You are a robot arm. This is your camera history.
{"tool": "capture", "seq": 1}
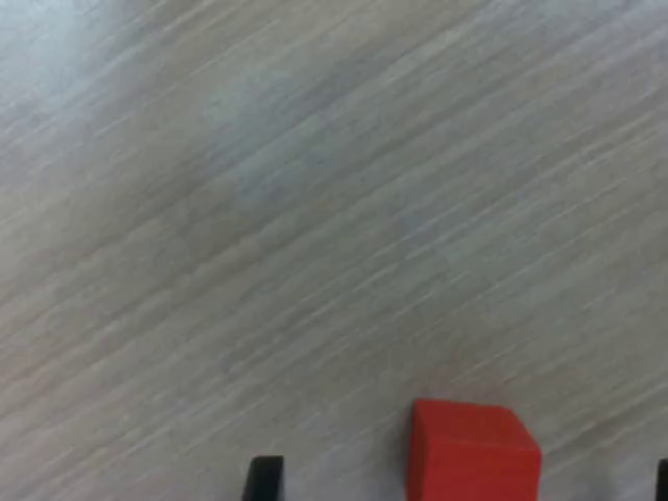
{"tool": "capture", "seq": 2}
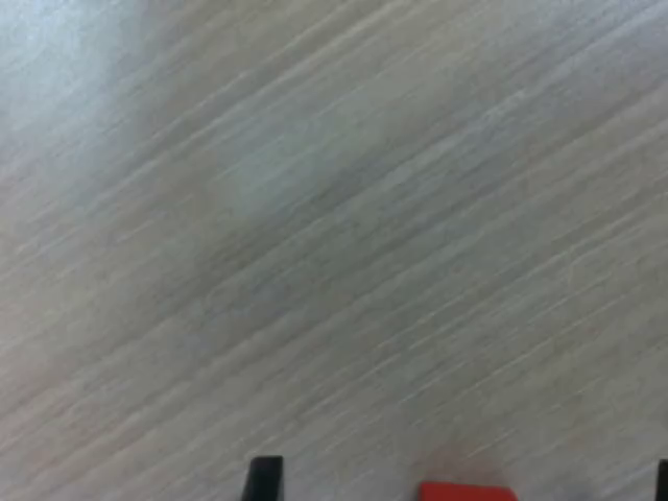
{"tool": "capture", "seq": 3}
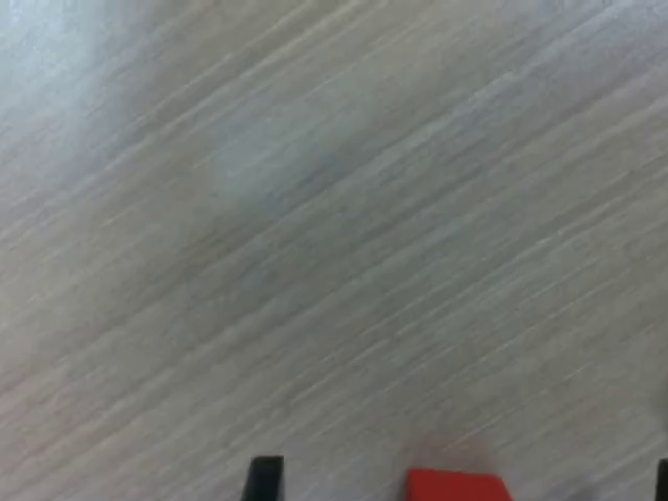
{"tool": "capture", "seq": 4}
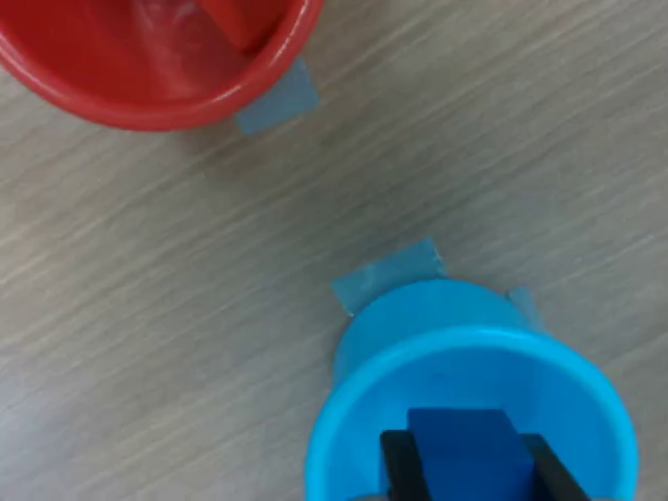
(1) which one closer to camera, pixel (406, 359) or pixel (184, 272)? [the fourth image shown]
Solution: Pixel (406, 359)
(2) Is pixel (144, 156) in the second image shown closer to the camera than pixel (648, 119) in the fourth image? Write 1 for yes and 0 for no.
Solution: 1
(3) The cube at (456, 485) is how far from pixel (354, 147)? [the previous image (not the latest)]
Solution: 92 millimetres
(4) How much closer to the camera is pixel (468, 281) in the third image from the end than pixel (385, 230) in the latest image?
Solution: 79 millimetres
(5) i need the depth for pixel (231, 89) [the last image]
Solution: 162 millimetres
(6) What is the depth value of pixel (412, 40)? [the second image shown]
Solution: 164 millimetres
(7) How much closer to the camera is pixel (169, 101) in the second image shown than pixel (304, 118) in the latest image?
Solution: 69 millimetres
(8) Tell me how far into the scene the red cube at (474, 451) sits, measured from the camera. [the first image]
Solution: 139 millimetres
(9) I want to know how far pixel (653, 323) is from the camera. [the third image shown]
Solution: 169 millimetres
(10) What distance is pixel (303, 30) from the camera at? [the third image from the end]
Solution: 165 millimetres
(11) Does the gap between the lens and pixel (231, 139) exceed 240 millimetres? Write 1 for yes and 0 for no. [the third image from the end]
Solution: 0
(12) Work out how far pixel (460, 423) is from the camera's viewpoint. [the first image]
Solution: 151 millimetres
